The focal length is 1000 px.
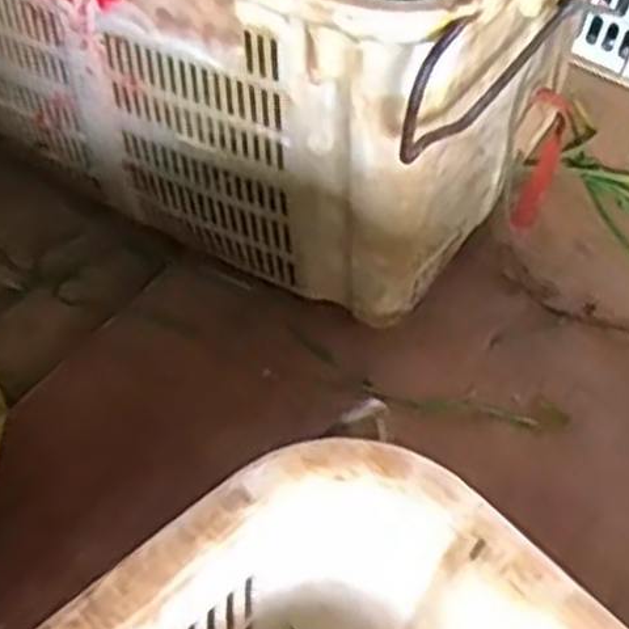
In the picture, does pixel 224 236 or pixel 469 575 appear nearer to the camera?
pixel 469 575

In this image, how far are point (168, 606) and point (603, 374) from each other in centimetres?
62.5

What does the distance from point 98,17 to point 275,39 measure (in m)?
0.176

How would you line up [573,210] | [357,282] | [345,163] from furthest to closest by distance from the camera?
[573,210] → [357,282] → [345,163]

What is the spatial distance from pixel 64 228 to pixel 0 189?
0.262 feet

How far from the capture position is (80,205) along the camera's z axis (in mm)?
1059

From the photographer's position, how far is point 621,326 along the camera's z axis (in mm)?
975

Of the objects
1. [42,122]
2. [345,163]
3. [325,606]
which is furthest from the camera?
[42,122]

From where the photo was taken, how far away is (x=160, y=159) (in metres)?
0.895

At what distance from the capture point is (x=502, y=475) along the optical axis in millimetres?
864

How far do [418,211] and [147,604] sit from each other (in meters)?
0.465

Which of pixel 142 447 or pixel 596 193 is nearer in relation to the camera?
pixel 142 447

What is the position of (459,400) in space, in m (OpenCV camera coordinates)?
(0.131, 0.077, 0.915)

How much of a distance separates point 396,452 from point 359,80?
1.089ft

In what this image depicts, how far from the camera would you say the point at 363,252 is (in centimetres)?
82.8

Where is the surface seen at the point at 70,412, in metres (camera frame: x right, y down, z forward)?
(-0.208, 0.082, 0.874)

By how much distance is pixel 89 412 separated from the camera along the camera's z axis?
87.6 centimetres

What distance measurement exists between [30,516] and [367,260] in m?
0.344

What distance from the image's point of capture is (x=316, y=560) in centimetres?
47.7

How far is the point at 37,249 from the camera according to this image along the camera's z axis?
1034 millimetres

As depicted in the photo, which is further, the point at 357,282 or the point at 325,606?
the point at 357,282

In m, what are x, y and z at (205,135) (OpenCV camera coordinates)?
(-0.091, -0.149, 0.830)

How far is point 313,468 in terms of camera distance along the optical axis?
1.459 ft
